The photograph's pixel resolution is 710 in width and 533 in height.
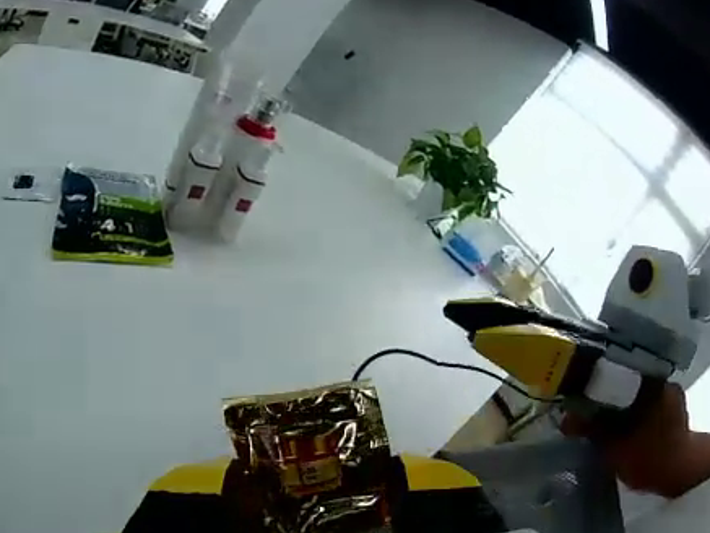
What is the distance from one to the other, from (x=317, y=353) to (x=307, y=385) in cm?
4.5

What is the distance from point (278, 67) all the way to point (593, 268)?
2832 mm

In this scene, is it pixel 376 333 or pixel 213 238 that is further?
pixel 376 333

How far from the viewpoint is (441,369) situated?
1.496ft

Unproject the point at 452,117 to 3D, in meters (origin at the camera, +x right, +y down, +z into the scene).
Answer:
(0.806, -1.198, 2.513)

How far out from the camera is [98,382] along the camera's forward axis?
0.532 ft

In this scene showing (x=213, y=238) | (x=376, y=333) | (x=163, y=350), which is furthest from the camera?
(x=376, y=333)

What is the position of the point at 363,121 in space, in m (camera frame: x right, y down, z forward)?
(0.103, -1.318, 2.925)

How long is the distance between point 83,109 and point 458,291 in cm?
84.7

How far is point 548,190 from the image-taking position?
218.0cm

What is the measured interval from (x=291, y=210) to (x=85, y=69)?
2.019ft

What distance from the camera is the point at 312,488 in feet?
0.312

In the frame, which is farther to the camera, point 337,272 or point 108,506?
point 337,272

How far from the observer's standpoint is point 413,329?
1.611ft

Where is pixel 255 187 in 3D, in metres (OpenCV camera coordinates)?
(-0.098, -0.081, 0.331)

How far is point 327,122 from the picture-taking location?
3113mm

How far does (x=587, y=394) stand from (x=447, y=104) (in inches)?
111.91

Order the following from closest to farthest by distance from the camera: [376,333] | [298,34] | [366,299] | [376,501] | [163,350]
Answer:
[376,501] → [163,350] → [376,333] → [366,299] → [298,34]

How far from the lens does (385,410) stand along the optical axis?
320 millimetres

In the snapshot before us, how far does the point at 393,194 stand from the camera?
1.136 metres

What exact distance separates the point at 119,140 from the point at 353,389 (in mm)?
466

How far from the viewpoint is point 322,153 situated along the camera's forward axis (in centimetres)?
97.3

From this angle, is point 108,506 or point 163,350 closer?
point 108,506
